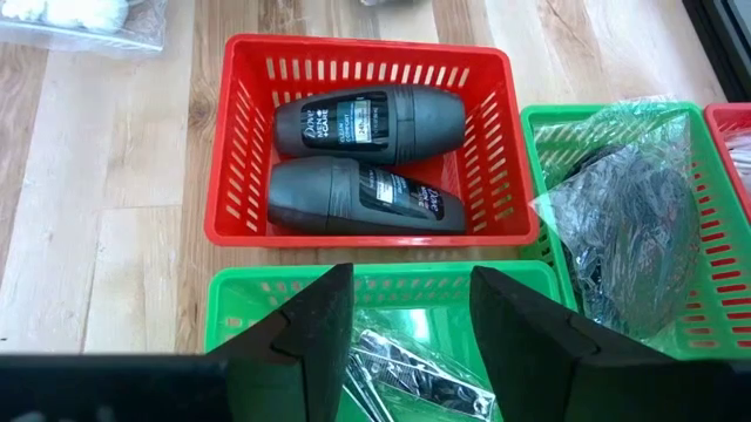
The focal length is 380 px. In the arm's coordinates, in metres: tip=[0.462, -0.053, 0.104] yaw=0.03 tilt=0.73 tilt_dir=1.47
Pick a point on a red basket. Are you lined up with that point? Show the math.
Red basket: pixel (279, 68)
Where the gripper would land if lowered straight down: (373, 316)
Error right in the image ~ -0.058 m
Error up in the image ~ 0.131 m
Image right, in the arm's axes = (cos(yaw), sin(yaw)) = (cos(0.03), sin(0.03)) = (1.000, 0.030)
Image up, in the arm's axes = (-sin(yaw), cos(yaw)) = (-0.030, 1.000)
Move = error right * image right + error up * image up = -0.058 * (1.000, 0.030) + 0.131 * (-0.030, 1.000) = (-0.062, 0.129) m
Goal = tip + move = (0.462, -0.053) + (-0.062, 0.129) = (0.400, 0.076) m
Length of the move = sqrt((-0.062)**2 + 0.129**2) = 0.143 m
Lined up (within 0.02 m)? 0.143 >= 0.02, so no
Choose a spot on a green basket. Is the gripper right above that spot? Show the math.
Green basket: pixel (712, 327)
Where the gripper would land if lowered straight down: (373, 316)
Error right in the image ~ 0.188 m
Error up in the image ~ -0.007 m
Image right, in the arm's axes = (cos(yaw), sin(yaw)) = (cos(0.03), sin(0.03)) = (1.000, 0.030)
Image up, in the arm's axes = (-sin(yaw), cos(yaw)) = (-0.030, 1.000)
Move = error right * image right + error up * image up = 0.188 * (1.000, 0.030) + (-0.007) * (-0.030, 1.000) = (0.188, -0.001) m
Goal = tip + move = (0.462, -0.053) + (0.188, -0.001) = (0.650, -0.054) m
Length of the move = sqrt(0.188**2 + (-0.001)**2) = 0.188 m
Lined up (within 0.02 m)? 0.188 >= 0.02, so no
